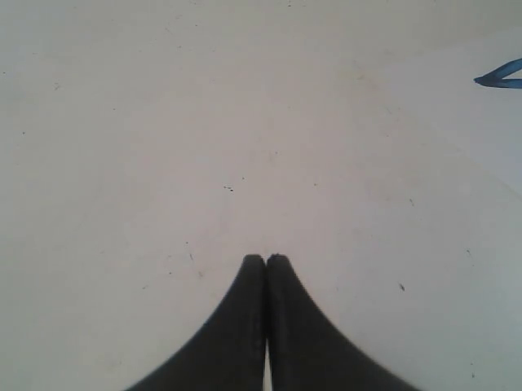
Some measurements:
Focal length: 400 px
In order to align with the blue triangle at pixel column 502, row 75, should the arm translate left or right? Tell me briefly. Right, that's it.
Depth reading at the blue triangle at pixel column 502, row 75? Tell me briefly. Roughly 43.2 cm.
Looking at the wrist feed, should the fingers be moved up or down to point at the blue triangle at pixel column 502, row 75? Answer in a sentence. I'd say up.
